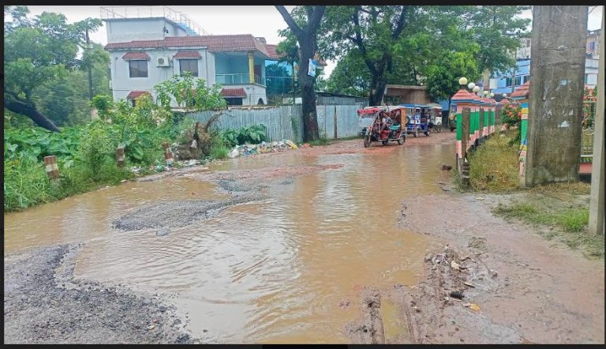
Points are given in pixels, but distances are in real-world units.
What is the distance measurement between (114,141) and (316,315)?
33.9 feet

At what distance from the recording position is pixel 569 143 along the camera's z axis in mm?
7309

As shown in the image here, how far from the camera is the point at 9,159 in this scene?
10.1 meters

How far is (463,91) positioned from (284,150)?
8124 mm

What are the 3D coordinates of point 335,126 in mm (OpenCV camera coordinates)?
(1759, -2564, 24094)

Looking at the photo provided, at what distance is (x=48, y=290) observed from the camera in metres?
4.28

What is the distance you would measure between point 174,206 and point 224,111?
11630mm

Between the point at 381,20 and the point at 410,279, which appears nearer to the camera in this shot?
the point at 410,279

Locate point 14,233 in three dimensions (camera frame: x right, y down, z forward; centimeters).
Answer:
(-429, 87, 667)

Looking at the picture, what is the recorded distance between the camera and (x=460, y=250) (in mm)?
4973

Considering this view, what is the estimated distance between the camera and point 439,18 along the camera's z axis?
2656 cm

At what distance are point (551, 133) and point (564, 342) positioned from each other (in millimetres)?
5358

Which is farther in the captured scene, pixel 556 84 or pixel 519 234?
pixel 556 84

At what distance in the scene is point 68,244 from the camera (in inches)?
234

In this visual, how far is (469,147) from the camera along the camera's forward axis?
1077cm

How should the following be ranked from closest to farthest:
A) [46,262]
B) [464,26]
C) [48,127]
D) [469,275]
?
[469,275], [46,262], [48,127], [464,26]

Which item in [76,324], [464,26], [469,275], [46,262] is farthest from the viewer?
[464,26]

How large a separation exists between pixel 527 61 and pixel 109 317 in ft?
151

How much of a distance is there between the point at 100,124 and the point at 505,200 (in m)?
11.9

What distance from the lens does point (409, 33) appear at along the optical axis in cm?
2612

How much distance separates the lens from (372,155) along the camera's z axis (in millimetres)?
15625

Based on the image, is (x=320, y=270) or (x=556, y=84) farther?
(x=556, y=84)

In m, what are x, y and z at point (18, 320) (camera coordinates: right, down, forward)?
(-2.30, 1.18, 3.62)
